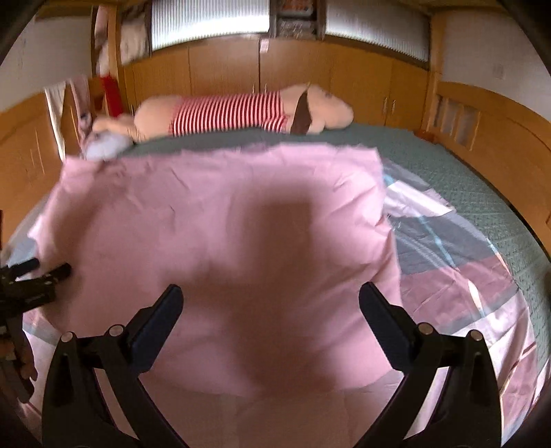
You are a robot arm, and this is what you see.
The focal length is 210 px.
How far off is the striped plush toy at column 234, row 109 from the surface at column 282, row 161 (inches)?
They're about 30.3 inches apart.

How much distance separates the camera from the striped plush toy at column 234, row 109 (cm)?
Around 86.1 centimetres.

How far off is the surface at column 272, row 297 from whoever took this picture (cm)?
18.0 centimetres, roughly.

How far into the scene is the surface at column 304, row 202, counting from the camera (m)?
The depth is 0.231 metres.

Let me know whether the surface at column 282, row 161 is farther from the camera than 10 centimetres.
yep

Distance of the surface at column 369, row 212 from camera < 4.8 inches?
nope

